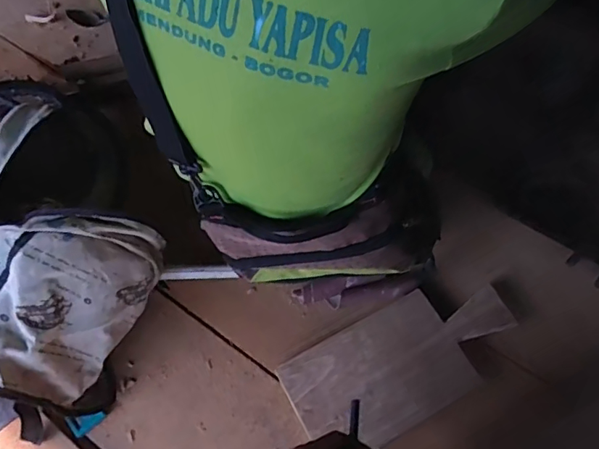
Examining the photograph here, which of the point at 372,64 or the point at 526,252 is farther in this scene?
the point at 526,252

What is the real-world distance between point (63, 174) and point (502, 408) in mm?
652

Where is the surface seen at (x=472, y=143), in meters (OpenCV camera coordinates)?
(0.325, -0.153, 0.979)

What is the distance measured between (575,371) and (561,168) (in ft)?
1.34

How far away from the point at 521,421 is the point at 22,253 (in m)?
0.60

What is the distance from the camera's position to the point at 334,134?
1.378ft

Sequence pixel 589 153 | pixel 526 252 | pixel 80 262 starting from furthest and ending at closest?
1. pixel 589 153
2. pixel 526 252
3. pixel 80 262

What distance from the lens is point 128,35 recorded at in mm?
414

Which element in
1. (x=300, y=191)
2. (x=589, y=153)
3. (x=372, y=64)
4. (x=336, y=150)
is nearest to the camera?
(x=372, y=64)

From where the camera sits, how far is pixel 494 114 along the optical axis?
948mm

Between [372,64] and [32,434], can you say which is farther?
[32,434]

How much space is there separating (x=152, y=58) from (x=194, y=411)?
0.43m

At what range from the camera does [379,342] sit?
661 mm

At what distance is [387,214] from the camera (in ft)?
1.75

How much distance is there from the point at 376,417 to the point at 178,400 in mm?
245

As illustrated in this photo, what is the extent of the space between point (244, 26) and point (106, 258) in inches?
12.87

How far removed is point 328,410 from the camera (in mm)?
630

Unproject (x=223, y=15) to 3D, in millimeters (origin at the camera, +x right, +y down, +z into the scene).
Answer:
(-53, -147, 366)

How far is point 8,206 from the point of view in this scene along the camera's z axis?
0.66 m

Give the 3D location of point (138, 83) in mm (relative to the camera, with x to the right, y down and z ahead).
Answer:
(-137, -121, 446)

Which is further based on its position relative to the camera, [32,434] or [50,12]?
[50,12]

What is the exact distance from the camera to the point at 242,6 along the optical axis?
1.165ft

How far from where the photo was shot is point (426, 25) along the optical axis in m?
0.34
